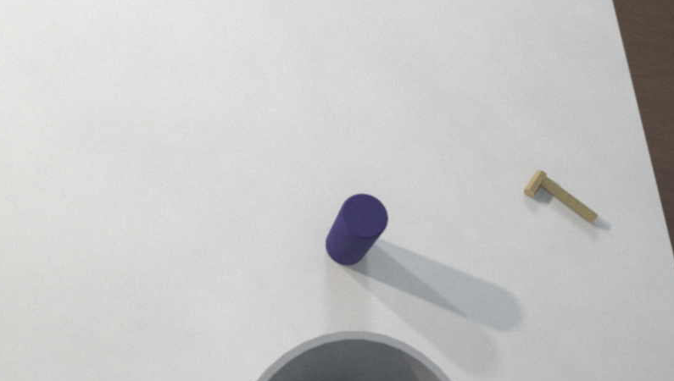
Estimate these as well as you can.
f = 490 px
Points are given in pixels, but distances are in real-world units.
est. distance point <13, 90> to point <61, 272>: 0.13 meters
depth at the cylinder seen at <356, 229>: 0.25 meters
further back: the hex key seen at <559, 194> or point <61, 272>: the hex key seen at <559, 194>
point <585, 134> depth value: 0.38 meters
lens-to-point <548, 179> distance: 0.34 meters
